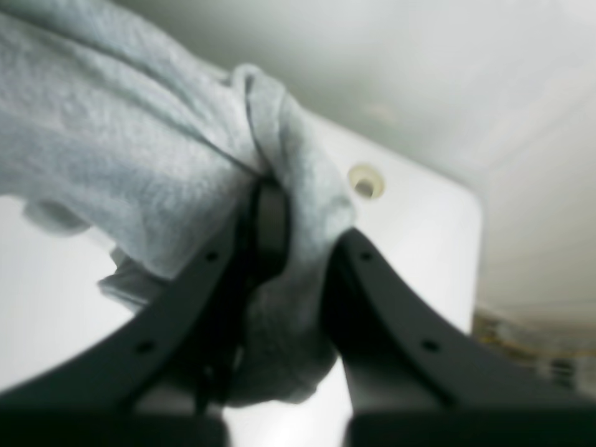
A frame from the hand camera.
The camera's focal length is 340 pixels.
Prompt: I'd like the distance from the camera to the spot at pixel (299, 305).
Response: ~9.7cm

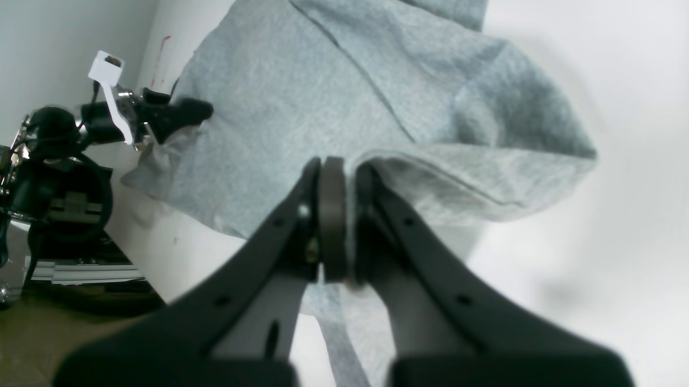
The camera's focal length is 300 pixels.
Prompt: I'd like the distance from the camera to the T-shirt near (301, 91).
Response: ~33.6cm

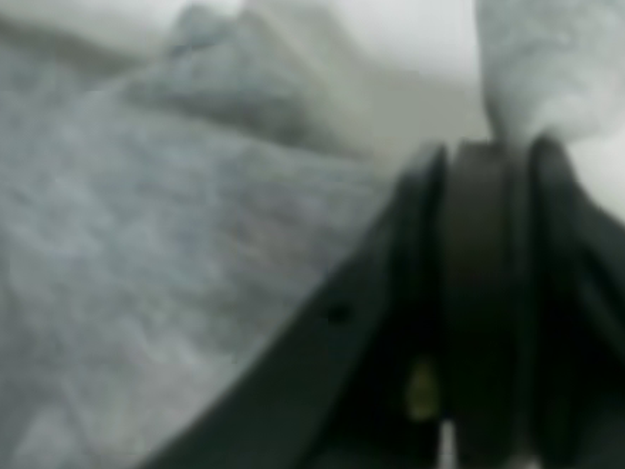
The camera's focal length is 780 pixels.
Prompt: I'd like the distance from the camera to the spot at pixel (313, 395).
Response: ~7.4cm

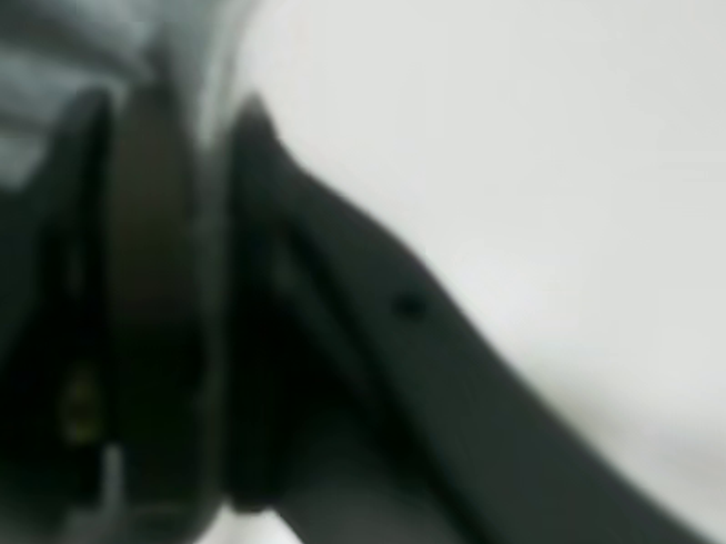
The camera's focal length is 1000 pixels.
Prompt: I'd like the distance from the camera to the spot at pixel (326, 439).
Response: ~8.9cm

